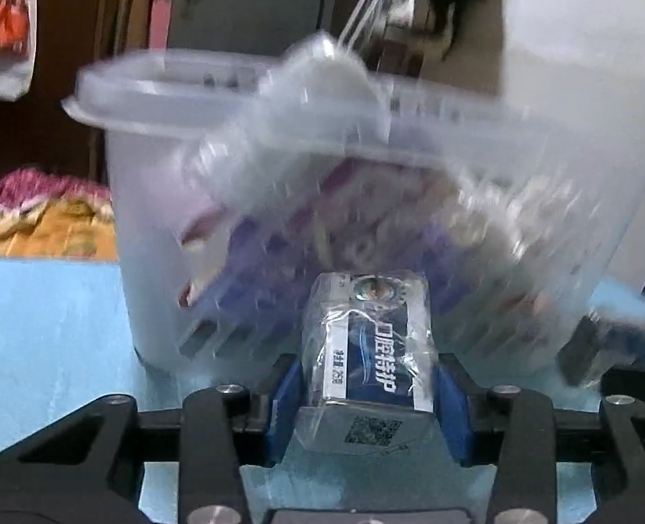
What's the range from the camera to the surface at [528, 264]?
About 23.4 cm.
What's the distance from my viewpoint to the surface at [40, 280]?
Close to 27.9 cm.
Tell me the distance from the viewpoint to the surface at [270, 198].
Looks like 19.1 cm.
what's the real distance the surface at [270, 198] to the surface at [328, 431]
Roughly 9.2 cm in a straight line.
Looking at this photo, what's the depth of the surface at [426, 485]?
It's 19.1 cm away.
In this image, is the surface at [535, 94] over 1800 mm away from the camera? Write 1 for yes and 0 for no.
0
